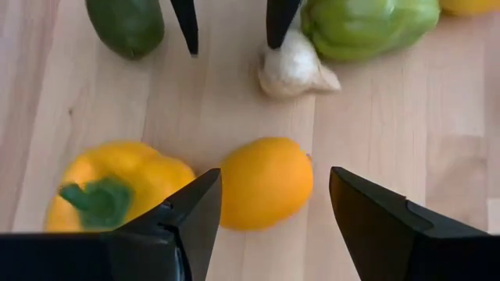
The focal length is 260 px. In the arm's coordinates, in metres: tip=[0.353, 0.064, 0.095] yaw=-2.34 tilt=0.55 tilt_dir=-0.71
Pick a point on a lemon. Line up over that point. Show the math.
Lemon: at (266, 181)
Spot straight below the gripper: (270, 185)
Gap right in the picture ≈ -0.004 m
Gap up in the picture ≈ 0.002 m
Picture right, in the arm's axes = (cos(yaw), sin(yaw)) = (cos(-2.34), sin(-2.34)) = (-0.696, -0.718)
Picture up, in the arm's axes = (-sin(yaw), cos(yaw)) = (0.718, -0.696)
Move = gap right × picture right + gap up × picture up = -0.004 × (-0.696, -0.718) + 0.002 × (0.718, -0.696) = (0.004, 0.001) m
Goal = tip + move = (0.353, 0.064) + (0.004, 0.001) = (0.357, 0.065) m
Distance to move = √(0.004² + 0.001²) = 0.004 m
Lined up to begin with (within 0.02 m)? 0.004 < 0.02, so yes
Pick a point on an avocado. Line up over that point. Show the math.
Avocado: at (126, 27)
Spot straight below the gripper: (270, 185)
Gap right in the picture ≈ -0.103 m
Gap up in the picture ≈ 0.111 m
Picture right, in the arm's axes = (cos(yaw), sin(yaw)) = (cos(-2.34), sin(-2.34)) = (-0.696, -0.718)
Picture up, in the arm's axes = (-sin(yaw), cos(yaw)) = (0.718, -0.696)
Move = gap right × picture right + gap up × picture up = -0.103 × (-0.696, -0.718) + 0.111 × (0.718, -0.696) = (0.151, -0.003) m
Goal = tip + move = (0.353, 0.064) + (0.151, -0.003) = (0.504, 0.061) m
Distance to move = √(0.151² + (-0.003)²) = 0.151 m
Lined up to begin with (within 0.02 m)? 0.151 ≥ 0.02, so no
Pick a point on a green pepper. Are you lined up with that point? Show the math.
Green pepper: at (367, 24)
Spot straight below the gripper: (270, 185)
Gap right in the picture ≈ 0.065 m
Gap up in the picture ≈ 0.106 m
Picture right, in the arm's axes = (cos(yaw), sin(yaw)) = (cos(-2.34), sin(-2.34)) = (-0.696, -0.718)
Picture up, in the arm's axes = (-sin(yaw), cos(yaw)) = (0.718, -0.696)
Move = gap right × picture right + gap up × picture up = 0.065 × (-0.696, -0.718) + 0.106 × (0.718, -0.696) = (0.031, -0.120) m
Goal = tip + move = (0.353, 0.064) + (0.031, -0.120) = (0.384, -0.056) m
Distance to move = √(0.031² + (-0.120)²) = 0.124 m
Lined up (within 0.02 m)? 0.124 ≥ 0.02, so no
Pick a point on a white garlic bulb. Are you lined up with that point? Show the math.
White garlic bulb: at (293, 65)
Spot straight below the gripper: (270, 185)
Gap right in the picture ≈ 0.016 m
Gap up in the picture ≈ 0.081 m
Picture right, in the arm's axes = (cos(yaw), sin(yaw)) = (cos(-2.34), sin(-2.34)) = (-0.696, -0.718)
Picture up, in the arm's axes = (-sin(yaw), cos(yaw)) = (0.718, -0.696)
Move = gap right × picture right + gap up × picture up = 0.016 × (-0.696, -0.718) + 0.081 × (0.718, -0.696) = (0.047, -0.068) m
Goal = tip + move = (0.353, 0.064) + (0.047, -0.068) = (0.400, -0.004) m
Distance to move = √(0.047² + (-0.068)²) = 0.083 m
Lined up (within 0.02 m)? 0.083 ≥ 0.02, so no
